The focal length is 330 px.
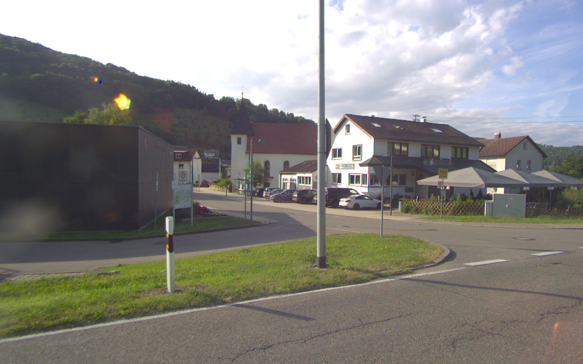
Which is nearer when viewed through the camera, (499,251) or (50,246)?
(499,251)

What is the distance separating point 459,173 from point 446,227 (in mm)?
13453

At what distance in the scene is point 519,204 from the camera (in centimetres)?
2185

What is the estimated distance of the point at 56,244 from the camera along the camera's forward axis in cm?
1384

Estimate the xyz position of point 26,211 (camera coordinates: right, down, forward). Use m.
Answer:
(-14.01, 1.50, 17.55)

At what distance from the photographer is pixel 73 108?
6117 centimetres

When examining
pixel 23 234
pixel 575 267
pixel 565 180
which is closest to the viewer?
pixel 575 267

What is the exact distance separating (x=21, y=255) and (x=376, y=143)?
30.6 metres

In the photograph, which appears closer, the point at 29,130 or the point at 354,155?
the point at 29,130

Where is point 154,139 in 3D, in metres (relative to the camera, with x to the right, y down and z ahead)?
(-9.86, -2.97, 24.01)

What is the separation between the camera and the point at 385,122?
39.3 metres

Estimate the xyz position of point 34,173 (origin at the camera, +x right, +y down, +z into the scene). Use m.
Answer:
(-13.59, -0.42, 17.58)

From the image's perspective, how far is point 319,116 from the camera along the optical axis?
655 centimetres

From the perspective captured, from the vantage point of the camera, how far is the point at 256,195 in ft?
157

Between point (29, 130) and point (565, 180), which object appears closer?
point (29, 130)

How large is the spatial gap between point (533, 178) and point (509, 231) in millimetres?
18569

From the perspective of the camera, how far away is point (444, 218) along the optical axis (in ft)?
67.5

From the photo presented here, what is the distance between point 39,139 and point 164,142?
36.5ft

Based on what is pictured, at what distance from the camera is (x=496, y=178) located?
2532 cm

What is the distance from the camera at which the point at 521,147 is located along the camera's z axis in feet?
157

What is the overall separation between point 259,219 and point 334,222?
14.8 ft

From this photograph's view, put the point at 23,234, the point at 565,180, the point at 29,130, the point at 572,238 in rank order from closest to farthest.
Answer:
the point at 572,238, the point at 23,234, the point at 29,130, the point at 565,180

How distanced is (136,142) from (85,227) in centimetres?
529
